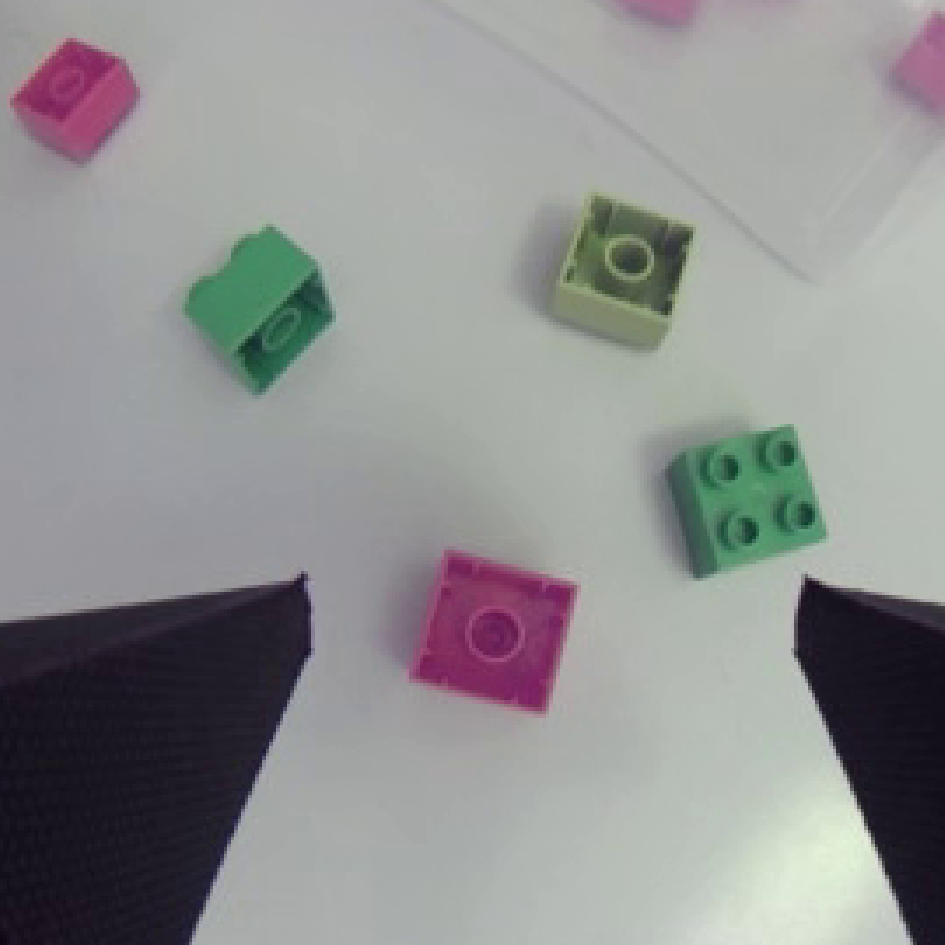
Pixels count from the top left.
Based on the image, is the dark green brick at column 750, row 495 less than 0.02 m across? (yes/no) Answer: no
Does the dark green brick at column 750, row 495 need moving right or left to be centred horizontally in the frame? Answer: left
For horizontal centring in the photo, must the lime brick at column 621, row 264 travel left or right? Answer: left
